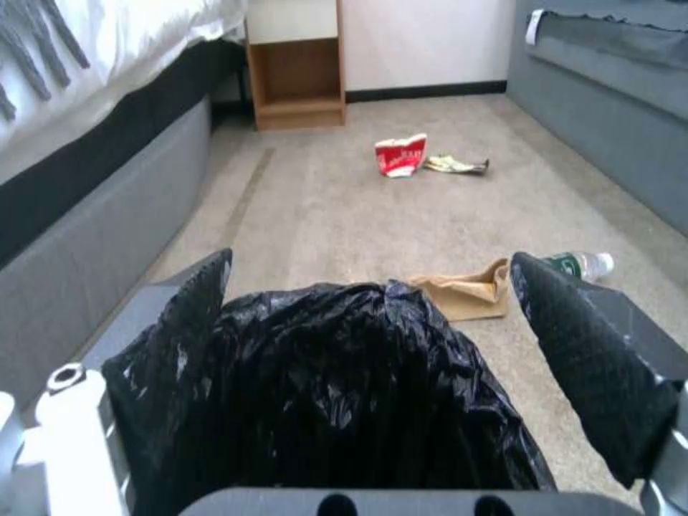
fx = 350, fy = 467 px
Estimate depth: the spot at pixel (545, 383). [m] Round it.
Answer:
0.52
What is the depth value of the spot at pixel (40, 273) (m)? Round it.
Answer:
0.52
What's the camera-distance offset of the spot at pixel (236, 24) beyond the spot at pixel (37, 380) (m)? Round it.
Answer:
0.70
